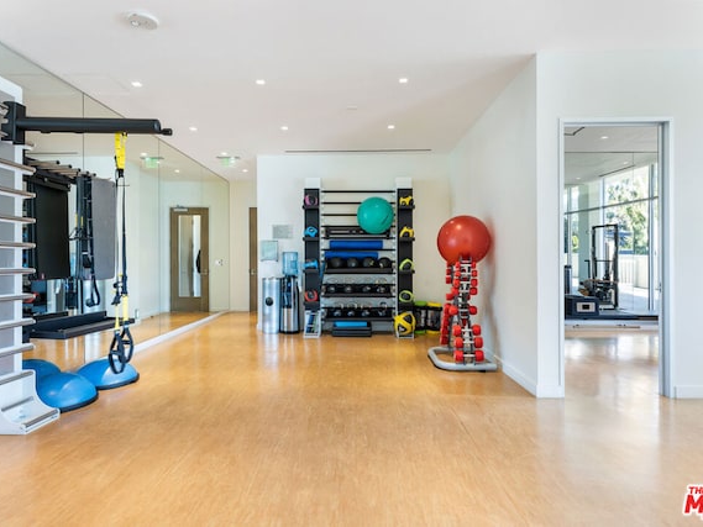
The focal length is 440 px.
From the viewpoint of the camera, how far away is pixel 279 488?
2406mm

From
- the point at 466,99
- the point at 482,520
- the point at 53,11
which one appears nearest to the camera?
the point at 482,520

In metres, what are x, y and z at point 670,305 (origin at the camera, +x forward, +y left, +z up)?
(4.03, -2.90, -0.38)

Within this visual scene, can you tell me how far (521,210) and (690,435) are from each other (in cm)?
227

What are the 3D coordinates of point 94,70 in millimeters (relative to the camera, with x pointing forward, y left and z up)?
(4330, 2549, 1912)

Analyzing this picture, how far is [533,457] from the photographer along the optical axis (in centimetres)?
279

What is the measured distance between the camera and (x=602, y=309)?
8.42m

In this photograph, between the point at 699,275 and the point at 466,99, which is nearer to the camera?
the point at 699,275

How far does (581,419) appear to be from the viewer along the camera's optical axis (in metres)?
3.50

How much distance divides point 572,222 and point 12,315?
359 inches

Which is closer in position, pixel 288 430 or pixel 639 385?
pixel 288 430

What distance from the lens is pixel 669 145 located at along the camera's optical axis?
13.3 feet

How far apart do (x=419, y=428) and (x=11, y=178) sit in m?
3.64

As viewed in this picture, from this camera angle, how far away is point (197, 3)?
3184 millimetres

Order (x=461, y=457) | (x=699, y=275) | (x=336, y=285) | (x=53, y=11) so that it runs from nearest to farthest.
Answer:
(x=461, y=457), (x=53, y=11), (x=699, y=275), (x=336, y=285)

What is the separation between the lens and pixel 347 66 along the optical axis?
4.28m

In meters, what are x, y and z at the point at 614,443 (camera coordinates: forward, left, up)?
(3.01, -1.79, -1.23)

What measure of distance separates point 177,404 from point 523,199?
378 cm

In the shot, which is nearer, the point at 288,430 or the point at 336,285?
the point at 288,430

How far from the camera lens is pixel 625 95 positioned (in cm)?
408

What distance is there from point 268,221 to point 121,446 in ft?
17.5

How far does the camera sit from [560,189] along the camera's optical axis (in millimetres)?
4017

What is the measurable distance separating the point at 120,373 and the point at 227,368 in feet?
4.15
